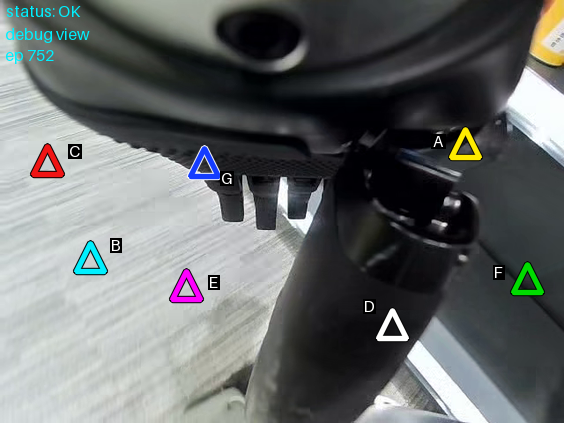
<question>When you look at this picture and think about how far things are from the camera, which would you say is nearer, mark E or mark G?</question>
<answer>mark G</answer>
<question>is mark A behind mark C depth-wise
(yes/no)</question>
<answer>no</answer>
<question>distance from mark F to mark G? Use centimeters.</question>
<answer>74.2</answer>
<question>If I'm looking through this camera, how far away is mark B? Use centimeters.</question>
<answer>57.2</answer>
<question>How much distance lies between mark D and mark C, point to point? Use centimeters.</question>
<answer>86.8</answer>
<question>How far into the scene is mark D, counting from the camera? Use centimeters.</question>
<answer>6.6</answer>
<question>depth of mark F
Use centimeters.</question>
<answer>57.8</answer>
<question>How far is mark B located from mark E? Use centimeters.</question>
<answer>20.7</answer>
